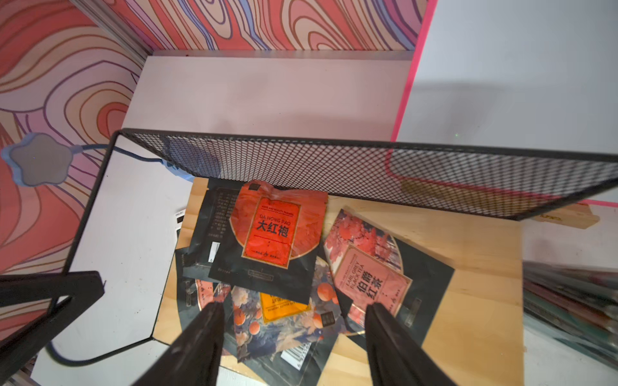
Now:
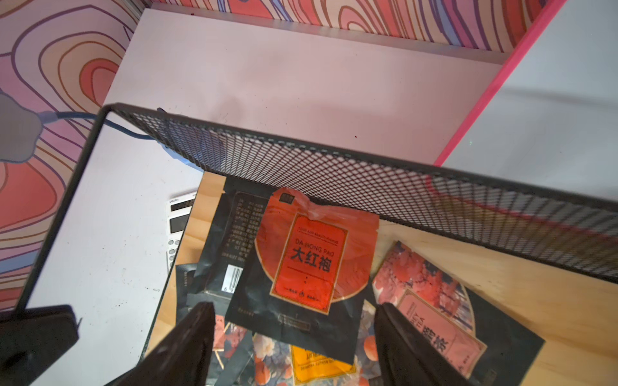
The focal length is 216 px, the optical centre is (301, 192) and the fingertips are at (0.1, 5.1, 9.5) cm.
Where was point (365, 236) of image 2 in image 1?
[315, 208]
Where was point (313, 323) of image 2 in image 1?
[275, 275]
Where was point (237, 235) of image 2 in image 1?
[218, 219]
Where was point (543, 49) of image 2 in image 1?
[434, 44]
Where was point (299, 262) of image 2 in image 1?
[263, 231]
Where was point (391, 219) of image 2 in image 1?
[337, 194]
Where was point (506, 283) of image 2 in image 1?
[426, 231]
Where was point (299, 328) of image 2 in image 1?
[265, 279]
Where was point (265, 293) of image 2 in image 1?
[238, 256]
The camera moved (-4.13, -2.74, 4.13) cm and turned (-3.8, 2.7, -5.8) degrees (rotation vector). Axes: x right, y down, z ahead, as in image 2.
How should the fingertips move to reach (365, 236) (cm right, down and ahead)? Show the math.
In image 1: (315, 208)
Lens distortion: small
Without the rotation = (315, 208) rotated by (3.8, -2.7, 5.8) degrees = (304, 194)
Shift in x = 304 - 365 = -61 px
Pixels from centre = 304 - 301 = 3 px
Depth = (focal length · move right - pixels from centre · move ahead) / shift = (216 · (-4.13) - 3 · 4.13) / (-61) = (-892.08 - 12.39) / (-61) = -904.47 / (-61) = 14.8 cm
Right of the camera ≈ 4.4 cm
Down from the camera ≈ 2.8 cm
Offset = (right, down, depth) - fingertips = (4.4, 2.8, 14.8) - (0.1, 5.1, 9.5) = (4.3, -2.3, 5.3) cm
Between the fingers? no
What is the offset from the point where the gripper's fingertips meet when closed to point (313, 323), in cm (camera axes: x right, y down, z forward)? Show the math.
In image 1: (275, 275)
Lens distortion: small
Without the rotation = (275, 275) rotated by (3.8, -2.7, 5.8) degrees = (258, 256)
Shift in y = 256 - 323 = -67 px
Pixels from centre = 256 - 192 = 64 px
Depth = (focal length · move down - pixels from centre · move ahead) / shift = (216 · (-2.74) - 64 · 4.13) / (-67) = (-591.84 - 264.32) / (-67) = -856.16 / (-67) = 12.8 cm
Right of the camera ≈ 0.7 cm
Down from the camera ≈ 7.2 cm
Offset = (right, down, depth) - fingertips = (0.7, 7.2, 12.8) - (0.1, 5.1, 9.5) = (0.6, 2.1, 3.3) cm
Between the fingers? no
